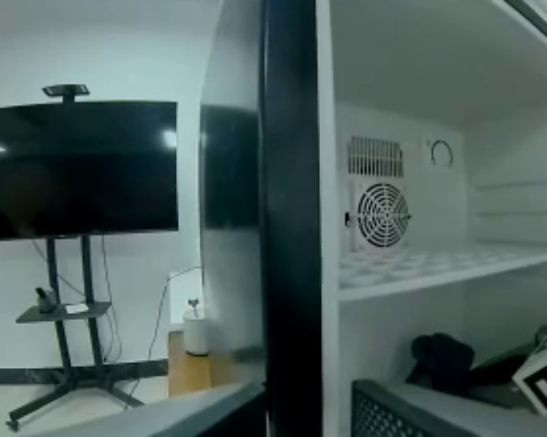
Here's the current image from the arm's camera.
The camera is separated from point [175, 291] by 156.4 cm.
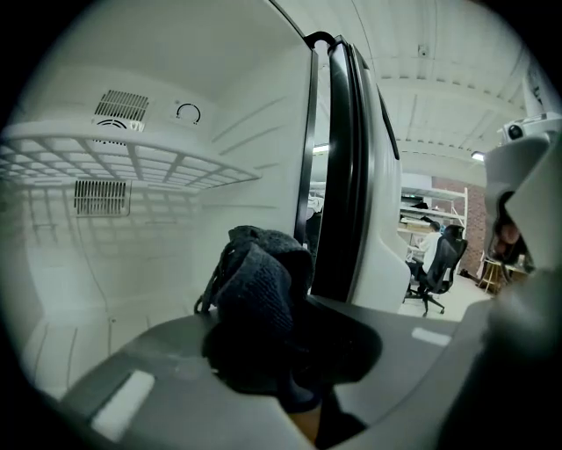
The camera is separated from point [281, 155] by 11.2 cm.
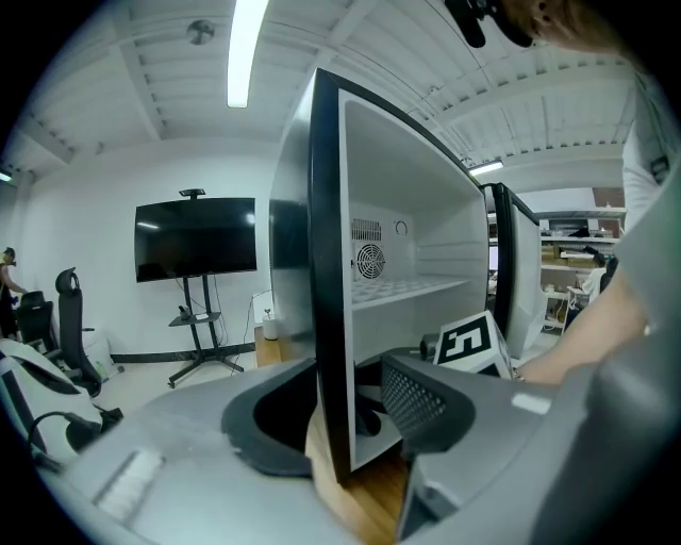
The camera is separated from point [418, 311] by 46.4 cm.
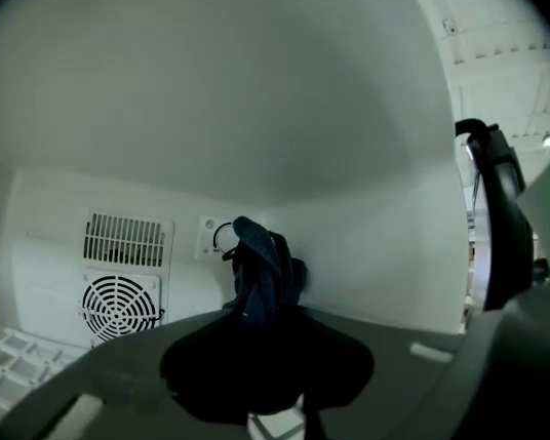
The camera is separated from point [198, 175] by 12.4 cm.
